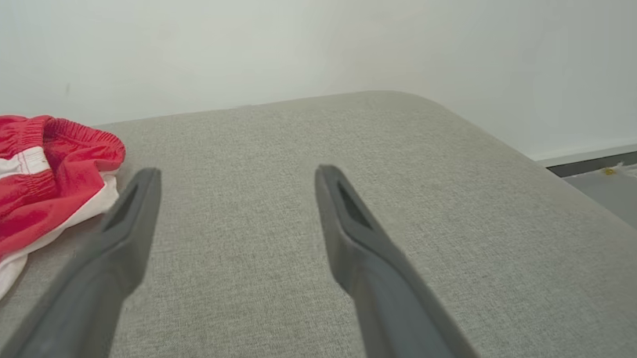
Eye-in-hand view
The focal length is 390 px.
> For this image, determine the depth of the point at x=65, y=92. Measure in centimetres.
52.7cm.
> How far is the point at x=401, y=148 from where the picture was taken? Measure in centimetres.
38.2cm.
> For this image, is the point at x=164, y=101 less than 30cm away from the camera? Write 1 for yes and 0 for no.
0
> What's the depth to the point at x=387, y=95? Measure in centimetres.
54.2cm.
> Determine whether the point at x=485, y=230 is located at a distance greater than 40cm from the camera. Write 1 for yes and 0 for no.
0
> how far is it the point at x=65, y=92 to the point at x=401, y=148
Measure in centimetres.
49.8cm.
